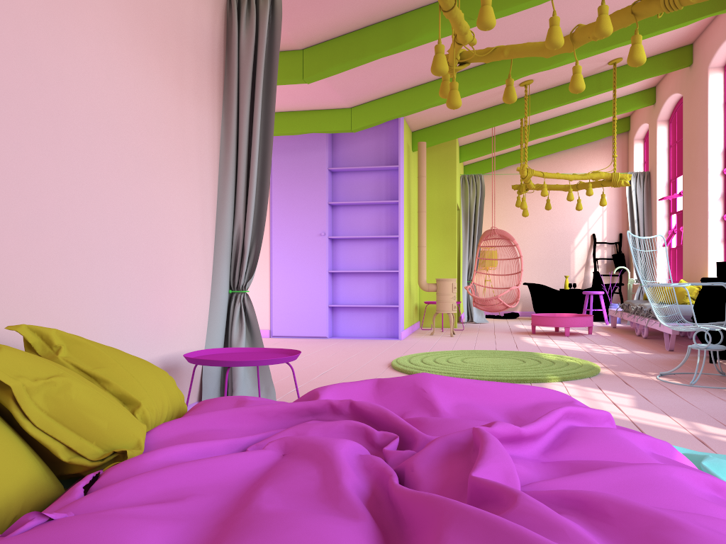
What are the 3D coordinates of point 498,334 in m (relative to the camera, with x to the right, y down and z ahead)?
(1.98, 0.81, 9.22)

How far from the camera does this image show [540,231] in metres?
13.3

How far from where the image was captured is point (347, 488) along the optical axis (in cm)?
131

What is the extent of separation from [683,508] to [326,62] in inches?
202

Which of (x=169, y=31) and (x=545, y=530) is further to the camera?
(x=169, y=31)

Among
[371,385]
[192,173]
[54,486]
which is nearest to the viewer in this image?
[54,486]

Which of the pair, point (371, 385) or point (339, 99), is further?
point (339, 99)

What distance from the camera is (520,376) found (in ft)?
16.5

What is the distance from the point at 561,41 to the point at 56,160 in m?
2.59

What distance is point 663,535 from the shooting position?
1.09 metres

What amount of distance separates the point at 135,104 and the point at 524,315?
11.4 m

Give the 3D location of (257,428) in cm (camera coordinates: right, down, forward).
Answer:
(-32, 45, 191)

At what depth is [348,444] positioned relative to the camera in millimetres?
1572

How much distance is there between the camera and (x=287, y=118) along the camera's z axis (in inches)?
311

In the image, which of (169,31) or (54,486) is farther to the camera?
(169,31)

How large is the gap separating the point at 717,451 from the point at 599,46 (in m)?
5.48

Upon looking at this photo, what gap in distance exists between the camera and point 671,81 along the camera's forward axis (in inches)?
388

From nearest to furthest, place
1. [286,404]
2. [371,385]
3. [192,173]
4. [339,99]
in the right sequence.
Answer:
1. [286,404]
2. [371,385]
3. [192,173]
4. [339,99]

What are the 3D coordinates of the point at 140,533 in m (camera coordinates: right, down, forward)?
(-0.38, 0.44, 1.08)

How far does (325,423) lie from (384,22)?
184 inches

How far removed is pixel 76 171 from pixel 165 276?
857 mm

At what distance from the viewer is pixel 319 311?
8.63 m

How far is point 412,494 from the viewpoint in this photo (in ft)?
3.90
